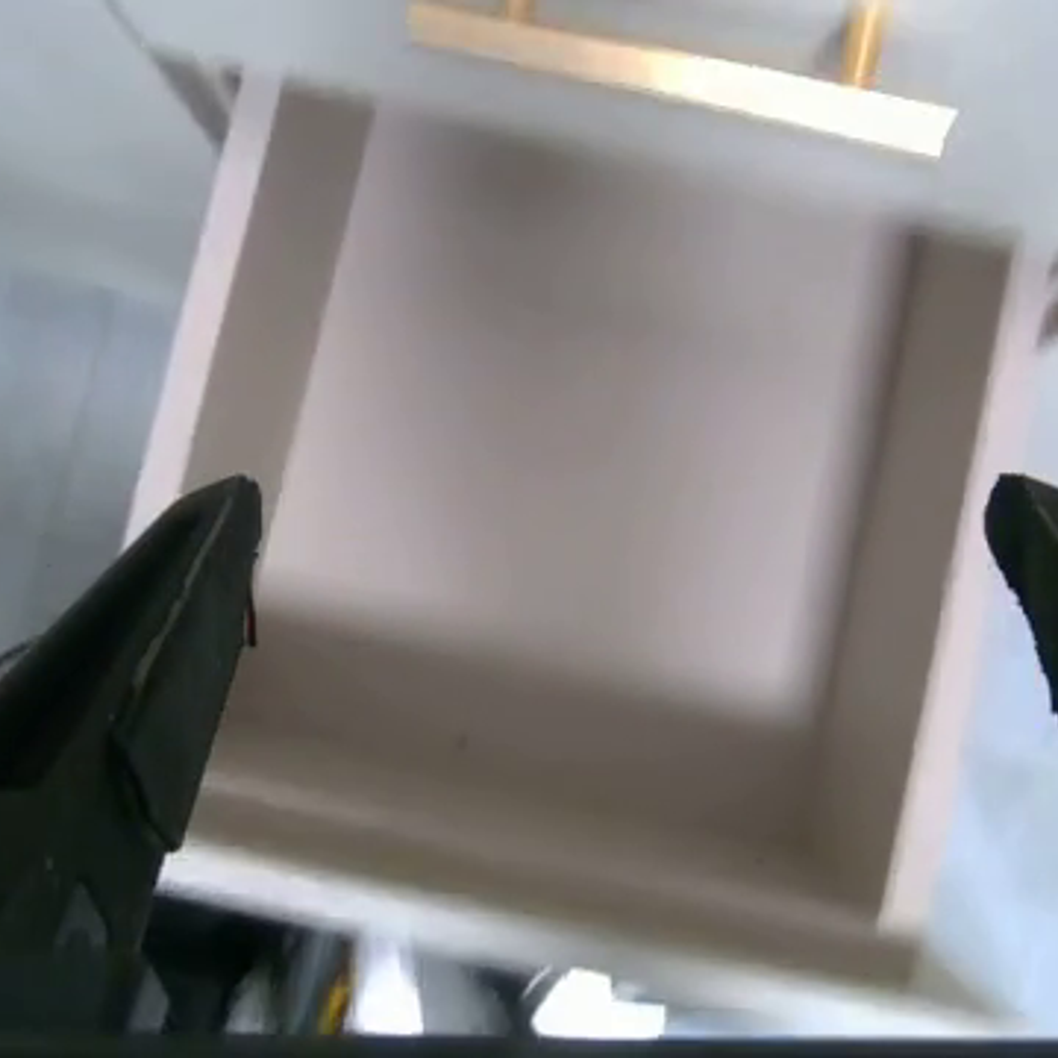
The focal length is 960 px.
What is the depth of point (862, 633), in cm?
49.4
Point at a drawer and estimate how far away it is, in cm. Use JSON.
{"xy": [612, 398], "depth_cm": 53.4}
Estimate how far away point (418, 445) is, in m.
0.529
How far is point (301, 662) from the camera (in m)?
0.526
